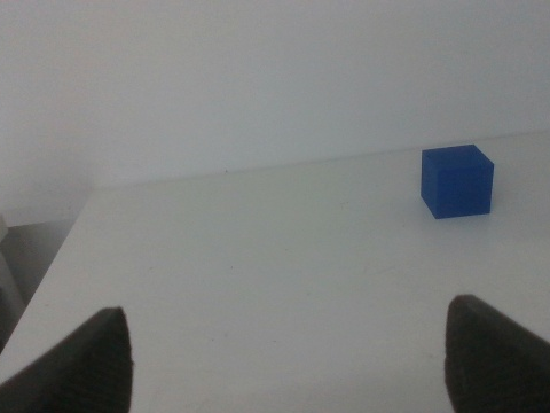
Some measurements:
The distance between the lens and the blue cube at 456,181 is 47.4 centimeters.
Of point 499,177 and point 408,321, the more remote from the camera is point 499,177.
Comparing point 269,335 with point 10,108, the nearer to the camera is point 269,335.
